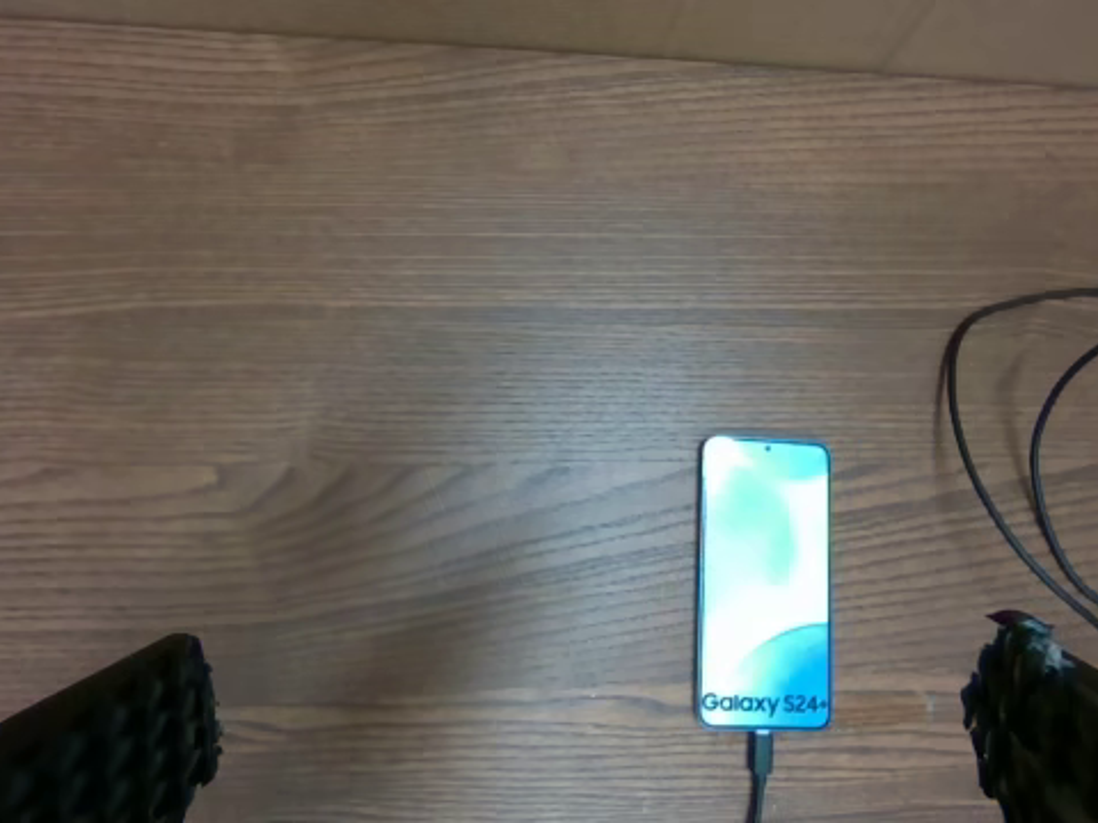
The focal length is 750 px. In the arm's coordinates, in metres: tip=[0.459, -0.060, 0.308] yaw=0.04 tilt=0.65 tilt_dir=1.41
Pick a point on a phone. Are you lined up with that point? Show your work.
Phone: pixel (765, 629)
Spot straight below the gripper: (480, 577)
Gap right in the picture ≈ 0.156 m
Gap up in the picture ≈ -0.026 m
Picture right, in the arm's axes = (cos(yaw), sin(yaw)) = (cos(0.04), sin(0.04)) = (0.999, 0.040)
Picture up, in the arm's axes = (-sin(yaw), cos(yaw)) = (-0.040, 0.999)
Move = gap right * picture right + gap up * picture up = 0.156 * (0.999, 0.040) + (-0.026) * (-0.040, 0.999) = (0.157, -0.020) m
Goal = tip + move = (0.459, -0.060) + (0.157, -0.020) = (0.616, -0.080) m
Length of the move = sqrt(0.157^2 + (-0.020)^2) = 0.158 m
Lined up (within 0.02 m)? 0.158 >= 0.02, so no
